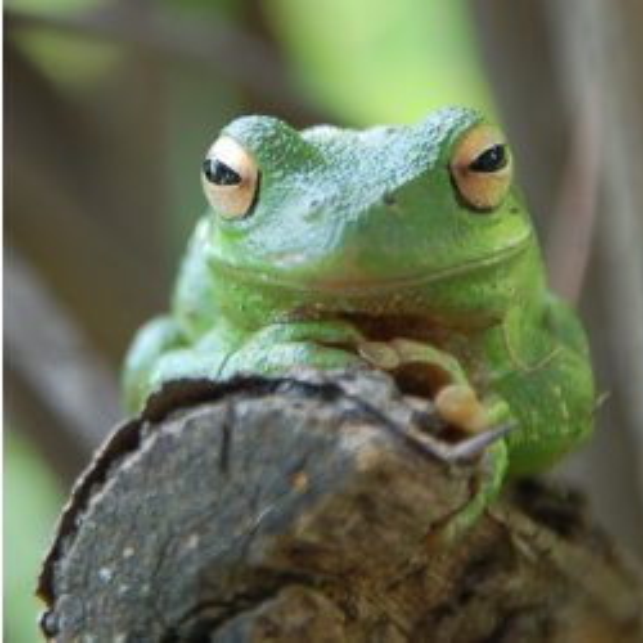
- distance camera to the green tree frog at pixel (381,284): 21.2 centimetres
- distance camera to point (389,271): 21.1 centimetres
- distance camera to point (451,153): 21.8 centimetres
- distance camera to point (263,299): 21.8 centimetres
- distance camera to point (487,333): 22.5 centimetres
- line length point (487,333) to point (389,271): 1.6 centimetres
